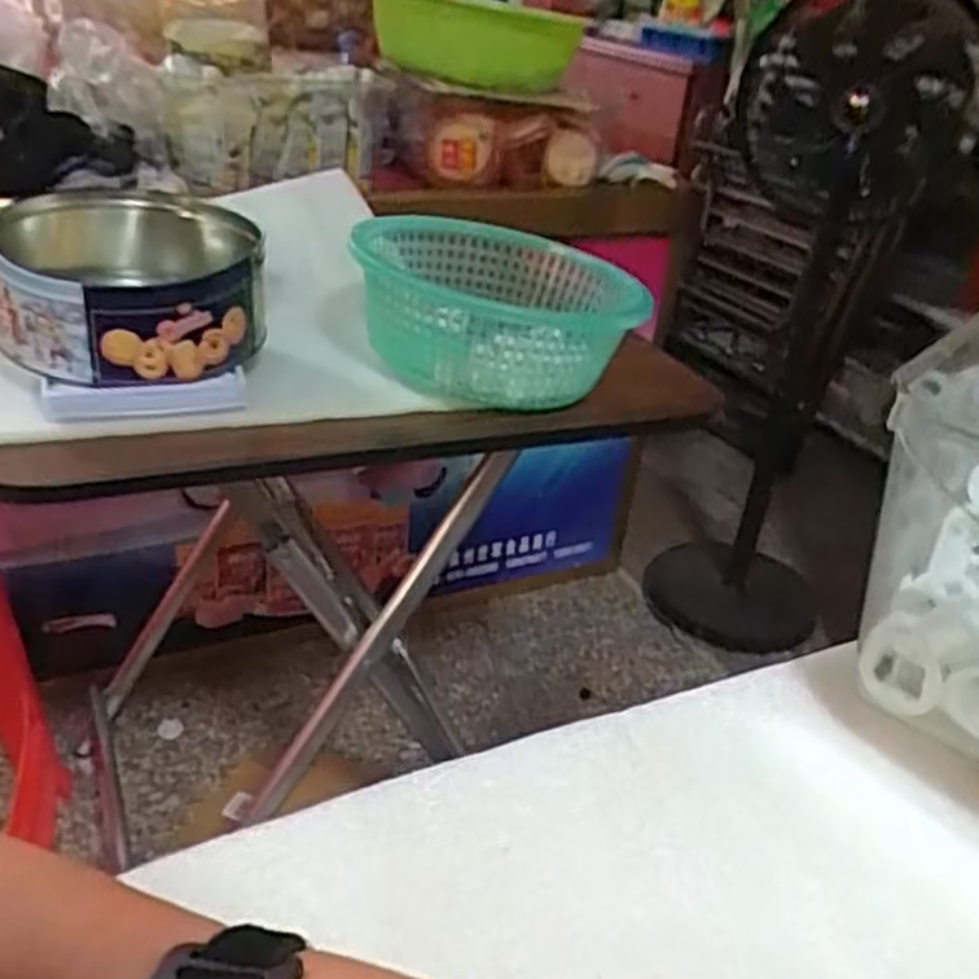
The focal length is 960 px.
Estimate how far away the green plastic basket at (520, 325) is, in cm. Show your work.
Opposite edges: (349, 247), (652, 312)
Real size ≈ 25.0 cm
Size in pixels = √((652 - 349)² + (312 - 247)²) = 310 px
Depth = focal length · real size / size in pixels = 960 · 25.0 / 310 = 77.4 cm
